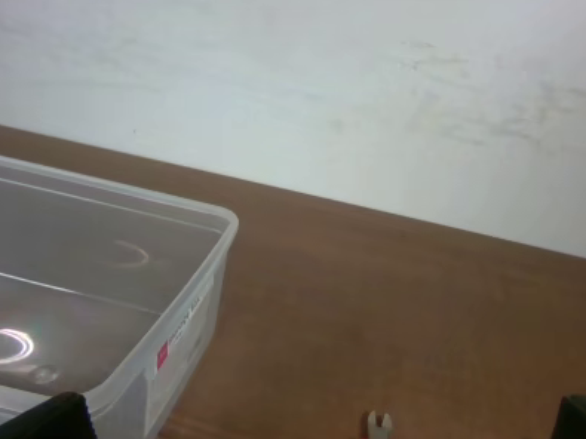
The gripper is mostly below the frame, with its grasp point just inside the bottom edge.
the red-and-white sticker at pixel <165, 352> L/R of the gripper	left
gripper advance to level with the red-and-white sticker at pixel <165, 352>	12.6 centimeters
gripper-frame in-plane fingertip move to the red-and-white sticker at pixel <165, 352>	left 8.0 centimeters; down 8.1 centimeters
